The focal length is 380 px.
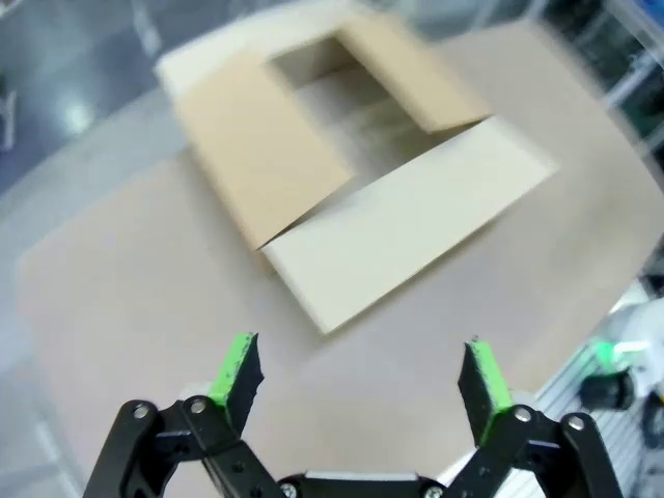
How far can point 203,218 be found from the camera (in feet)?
1.660

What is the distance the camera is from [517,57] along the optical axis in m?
0.650

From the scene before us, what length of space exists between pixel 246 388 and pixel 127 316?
42.0cm

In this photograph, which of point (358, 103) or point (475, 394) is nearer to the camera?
point (475, 394)

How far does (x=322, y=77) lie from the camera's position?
584mm

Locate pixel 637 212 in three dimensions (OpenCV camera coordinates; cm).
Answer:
(60.2, -8.4, 56.5)

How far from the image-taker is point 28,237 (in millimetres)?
1215

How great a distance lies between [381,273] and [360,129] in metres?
0.273

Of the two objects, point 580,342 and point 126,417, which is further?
point 580,342

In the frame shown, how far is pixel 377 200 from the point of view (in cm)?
41.4

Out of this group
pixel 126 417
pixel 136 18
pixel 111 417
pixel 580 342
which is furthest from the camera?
pixel 136 18

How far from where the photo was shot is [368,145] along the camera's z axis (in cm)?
54.9

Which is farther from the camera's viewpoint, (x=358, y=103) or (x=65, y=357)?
(x=358, y=103)

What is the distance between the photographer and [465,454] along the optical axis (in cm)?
43.3

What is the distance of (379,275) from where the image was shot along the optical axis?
38.5 cm

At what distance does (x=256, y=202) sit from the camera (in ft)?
1.306

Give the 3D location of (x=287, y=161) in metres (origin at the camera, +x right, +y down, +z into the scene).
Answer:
(-0.049, -0.102, 0.401)

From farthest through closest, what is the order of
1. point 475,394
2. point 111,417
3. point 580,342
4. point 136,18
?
point 136,18 > point 580,342 > point 111,417 > point 475,394

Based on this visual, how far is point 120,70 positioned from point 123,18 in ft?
1.517

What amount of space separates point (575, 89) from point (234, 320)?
2.639 ft

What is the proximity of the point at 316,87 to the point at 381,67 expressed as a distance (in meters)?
0.176

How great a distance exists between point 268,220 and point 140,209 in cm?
24.5

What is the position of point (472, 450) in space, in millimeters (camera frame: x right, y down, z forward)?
(189, 264, 435)
